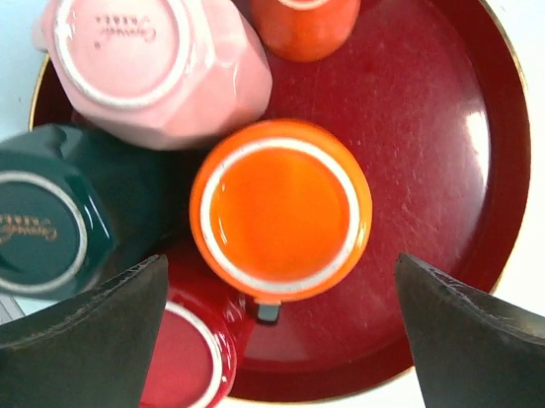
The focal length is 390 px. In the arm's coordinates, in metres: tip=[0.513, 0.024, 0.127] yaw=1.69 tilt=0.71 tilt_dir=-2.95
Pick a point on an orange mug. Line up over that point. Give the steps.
Orange mug: pixel (303, 17)
Going straight down, the gripper lands at: (284, 243)
Error right in the picture ≈ 0.007 m
Error up in the picture ≈ 0.103 m
Picture right, in the arm's axes = (cos(yaw), sin(yaw)) = (cos(1.69), sin(1.69)) = (-0.119, 0.993)
Picture up, in the arm's axes = (-sin(yaw), cos(yaw)) = (-0.993, -0.119)
Move = error right × picture right + error up × picture up = 0.007 × (-0.119, 0.993) + 0.103 × (-0.993, -0.119) = (-0.103, -0.005) m
Target = tip + move = (0.513, 0.024) + (-0.103, -0.005) = (0.410, 0.019) m
Length of the move = √((-0.103)² + (-0.005)²) = 0.103 m
Lined up before the move (within 0.02 m)? 0.103 ≥ 0.02, so no
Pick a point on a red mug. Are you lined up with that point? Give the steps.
Red mug: pixel (206, 327)
Going straight down, the gripper lands at: (284, 243)
Error right in the picture ≈ -0.036 m
Error up in the picture ≈ -0.040 m
Picture right, in the arm's axes = (cos(yaw), sin(yaw)) = (cos(1.69), sin(1.69)) = (-0.119, 0.993)
Picture up, in the arm's axes = (-sin(yaw), cos(yaw)) = (-0.993, -0.119)
Move = error right × picture right + error up × picture up = -0.036 × (-0.119, 0.993) + (-0.040) × (-0.993, -0.119) = (0.044, -0.031) m
Target = tip + move = (0.513, 0.024) + (0.044, -0.031) = (0.557, -0.007) m
Length of the move = √(0.044² + (-0.031)²) = 0.054 m
Lined up (within 0.02 m)? 0.054 ≥ 0.02, so no
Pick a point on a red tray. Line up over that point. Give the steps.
Red tray: pixel (422, 94)
Going straight down, the gripper lands at: (284, 243)
Error right in the picture ≈ 0.079 m
Error up in the picture ≈ 0.073 m
Picture right, in the arm's axes = (cos(yaw), sin(yaw)) = (cos(1.69), sin(1.69)) = (-0.119, 0.993)
Picture up, in the arm's axes = (-sin(yaw), cos(yaw)) = (-0.993, -0.119)
Move = error right × picture right + error up × picture up = 0.079 × (-0.119, 0.993) + 0.073 × (-0.993, -0.119) = (-0.082, 0.070) m
Target = tip + move = (0.513, 0.024) + (-0.082, 0.070) = (0.431, 0.094) m
Length of the move = √((-0.082)² + 0.070²) = 0.108 m
Lined up before the move (within 0.02 m)? 0.108 ≥ 0.02, so no
